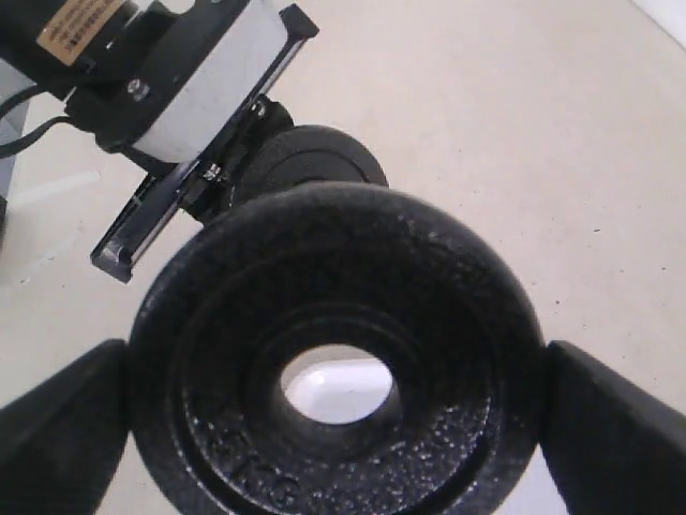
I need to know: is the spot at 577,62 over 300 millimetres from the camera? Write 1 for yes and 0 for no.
1
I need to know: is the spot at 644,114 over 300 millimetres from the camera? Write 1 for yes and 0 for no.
1
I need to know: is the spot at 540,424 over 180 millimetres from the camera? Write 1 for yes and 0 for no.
0
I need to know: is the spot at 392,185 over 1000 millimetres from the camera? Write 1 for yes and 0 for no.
0
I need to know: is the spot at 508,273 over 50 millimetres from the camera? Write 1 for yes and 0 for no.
1
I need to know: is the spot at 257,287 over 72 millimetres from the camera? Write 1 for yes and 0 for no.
1
